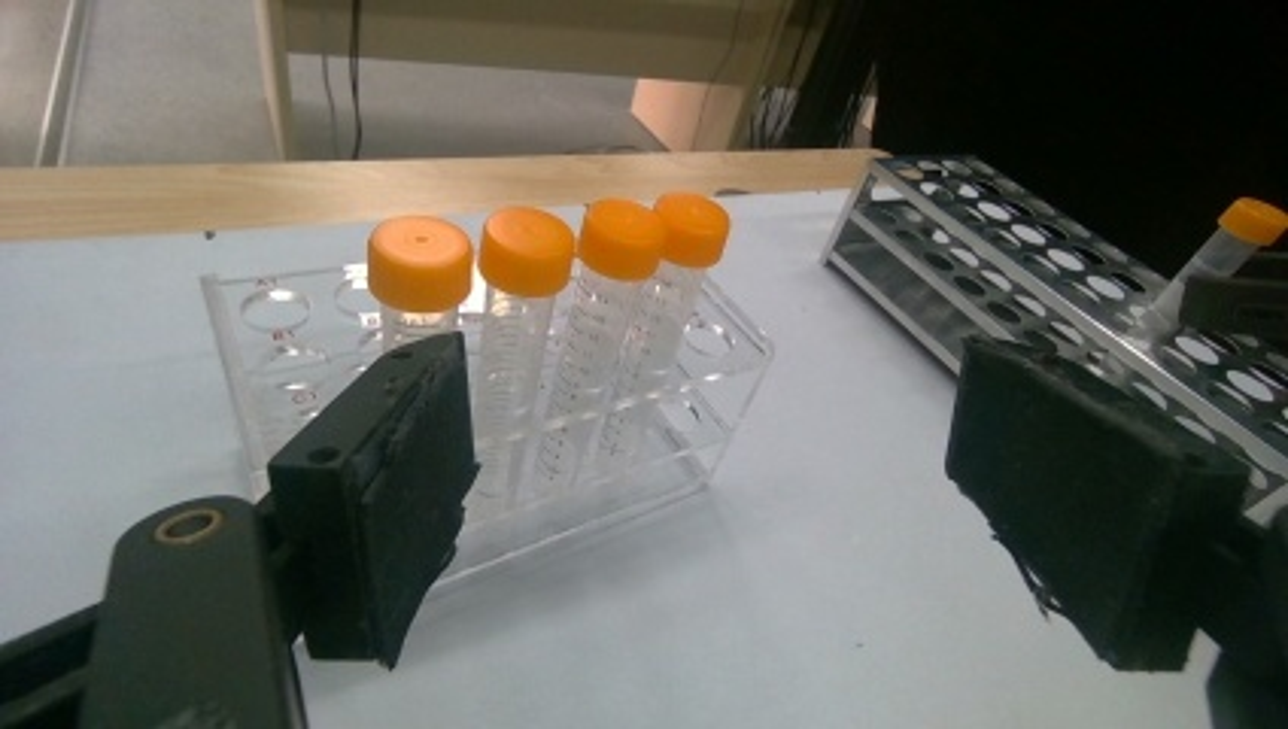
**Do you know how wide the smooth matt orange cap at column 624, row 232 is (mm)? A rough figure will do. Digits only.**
20

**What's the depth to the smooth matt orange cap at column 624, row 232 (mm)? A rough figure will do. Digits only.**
157

